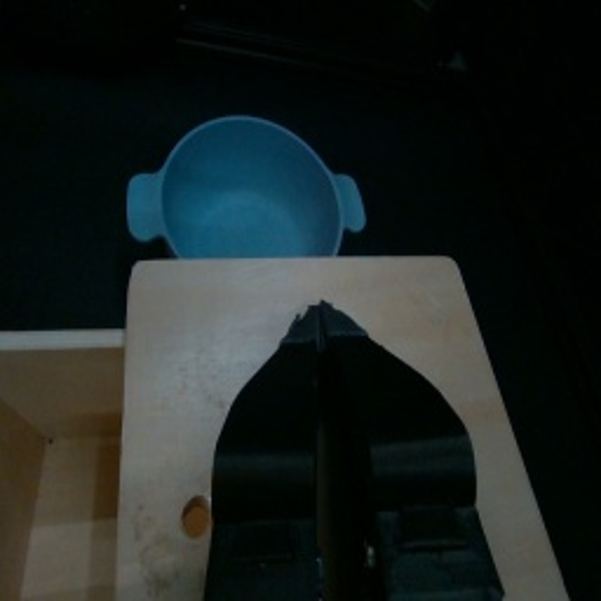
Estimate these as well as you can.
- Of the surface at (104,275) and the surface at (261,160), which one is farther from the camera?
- Probably the surface at (261,160).
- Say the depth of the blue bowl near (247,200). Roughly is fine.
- Somewhere near 37 cm.
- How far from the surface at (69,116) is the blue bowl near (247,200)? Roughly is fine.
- Just about 19 cm.
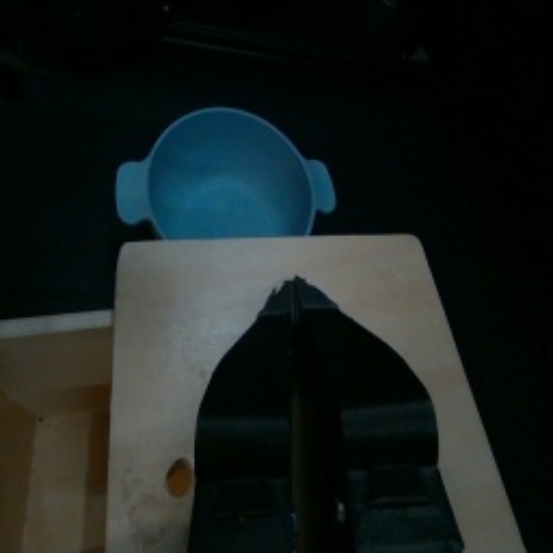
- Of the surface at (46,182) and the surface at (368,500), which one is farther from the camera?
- Probably the surface at (46,182).
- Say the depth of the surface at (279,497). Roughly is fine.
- Somewhere near 7 cm.
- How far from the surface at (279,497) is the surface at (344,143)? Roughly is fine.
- Just about 43 cm.
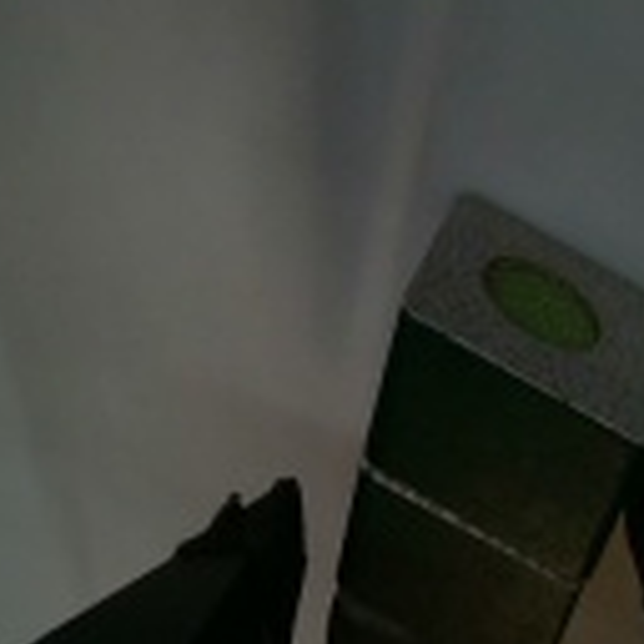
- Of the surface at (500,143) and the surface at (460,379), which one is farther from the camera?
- Probably the surface at (500,143).
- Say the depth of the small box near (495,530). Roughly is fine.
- Somewhere near 12 cm.
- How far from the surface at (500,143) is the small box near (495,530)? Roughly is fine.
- Just about 5 cm.
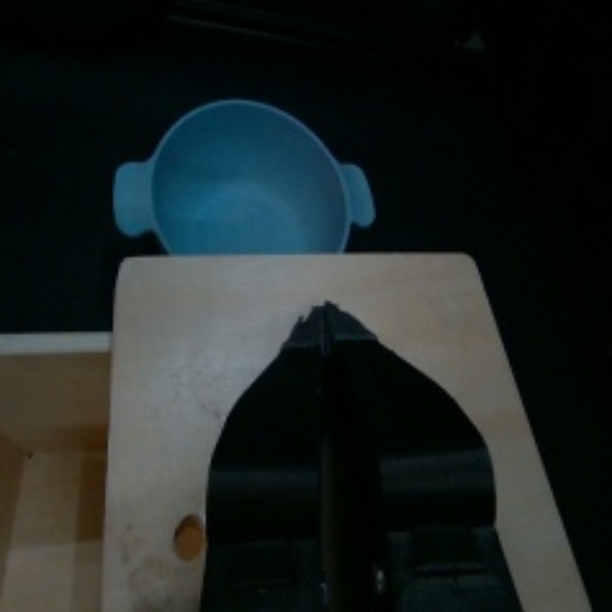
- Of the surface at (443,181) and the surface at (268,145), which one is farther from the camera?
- Probably the surface at (443,181).
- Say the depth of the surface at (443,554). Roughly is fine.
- Somewhere near 7 cm.
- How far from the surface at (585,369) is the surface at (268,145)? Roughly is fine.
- Just about 34 cm.
